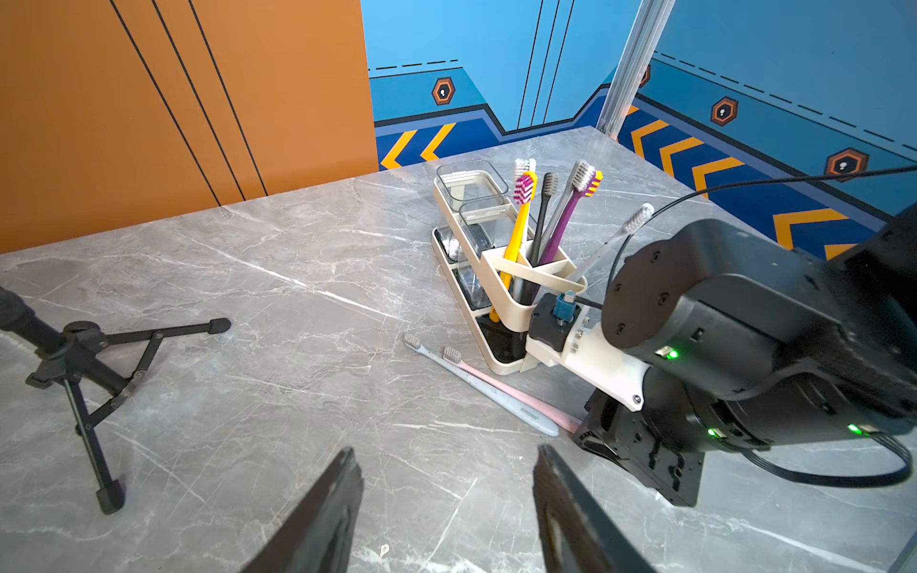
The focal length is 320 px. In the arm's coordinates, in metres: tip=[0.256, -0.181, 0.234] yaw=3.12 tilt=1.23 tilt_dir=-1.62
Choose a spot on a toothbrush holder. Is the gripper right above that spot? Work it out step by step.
Toothbrush holder: at (516, 307)
Going straight down, the gripper lands at: (426, 553)
Error right in the image ≈ 0.069 m
Error up in the image ≈ 0.152 m
Image right, in the arm's axes = (cos(yaw), sin(yaw)) = (cos(3.12), sin(3.12)) = (-1.000, 0.022)
Image up, in the arm's axes = (-sin(yaw), cos(yaw)) = (-0.022, -1.000)
Move = error right * image right + error up * image up = 0.069 * (-1.000, 0.022) + 0.152 * (-0.022, -1.000) = (-0.072, -0.150) m
New position = tip + move = (0.256, -0.181) + (-0.072, -0.150) = (0.184, -0.331) m
Length of the move = sqrt((-0.072)^2 + (-0.150)^2) = 0.166 m
Lined up (within 0.02 m)? 0.166 >= 0.02, so no
